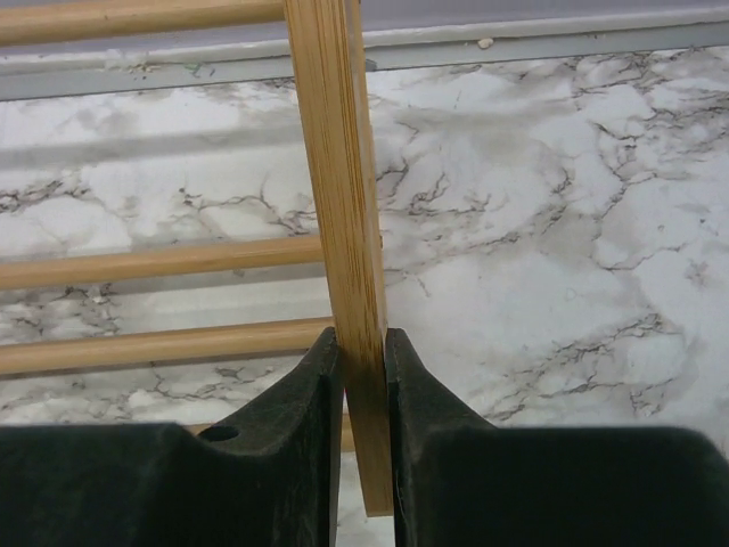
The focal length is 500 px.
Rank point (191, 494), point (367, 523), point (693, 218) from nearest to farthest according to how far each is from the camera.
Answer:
point (191, 494) < point (367, 523) < point (693, 218)

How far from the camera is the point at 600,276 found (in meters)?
0.29

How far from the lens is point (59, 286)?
1.033 feet

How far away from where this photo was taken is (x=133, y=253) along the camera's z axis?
0.31 metres

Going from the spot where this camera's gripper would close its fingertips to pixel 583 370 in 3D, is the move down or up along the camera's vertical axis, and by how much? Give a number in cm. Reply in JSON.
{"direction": "down", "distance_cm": 3.7}

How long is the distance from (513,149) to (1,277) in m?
0.33

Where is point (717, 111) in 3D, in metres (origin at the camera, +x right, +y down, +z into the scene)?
(0.235, -0.108, 0.315)

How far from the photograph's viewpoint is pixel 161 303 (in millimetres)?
307

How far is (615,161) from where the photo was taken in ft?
1.02

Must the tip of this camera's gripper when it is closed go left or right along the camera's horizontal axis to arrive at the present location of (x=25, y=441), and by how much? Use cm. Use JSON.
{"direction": "left", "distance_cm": 2.4}

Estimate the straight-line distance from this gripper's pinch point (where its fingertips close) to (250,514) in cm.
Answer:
9.7

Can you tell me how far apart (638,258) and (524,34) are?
17.7 centimetres

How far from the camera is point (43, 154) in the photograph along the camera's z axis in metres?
0.34

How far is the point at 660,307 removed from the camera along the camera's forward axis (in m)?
0.28

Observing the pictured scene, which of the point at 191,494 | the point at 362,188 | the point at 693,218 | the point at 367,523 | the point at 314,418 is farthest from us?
the point at 693,218

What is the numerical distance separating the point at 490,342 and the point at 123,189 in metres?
0.25

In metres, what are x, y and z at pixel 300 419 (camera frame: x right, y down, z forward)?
(-0.010, 0.024, 0.081)

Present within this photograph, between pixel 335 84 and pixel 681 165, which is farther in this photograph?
pixel 681 165

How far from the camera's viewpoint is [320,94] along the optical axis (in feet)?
0.31

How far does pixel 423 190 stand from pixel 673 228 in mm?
157

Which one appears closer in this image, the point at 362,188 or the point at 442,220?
the point at 362,188

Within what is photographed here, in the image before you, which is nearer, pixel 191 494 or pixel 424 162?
pixel 191 494

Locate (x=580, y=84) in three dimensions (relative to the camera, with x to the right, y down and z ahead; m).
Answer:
(0.147, -0.128, 0.328)

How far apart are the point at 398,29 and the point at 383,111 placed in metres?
0.07

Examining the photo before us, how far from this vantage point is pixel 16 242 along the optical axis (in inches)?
12.84

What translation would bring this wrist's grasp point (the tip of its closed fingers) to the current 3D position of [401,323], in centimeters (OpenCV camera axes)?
(2.2, 1.0, 14.3)
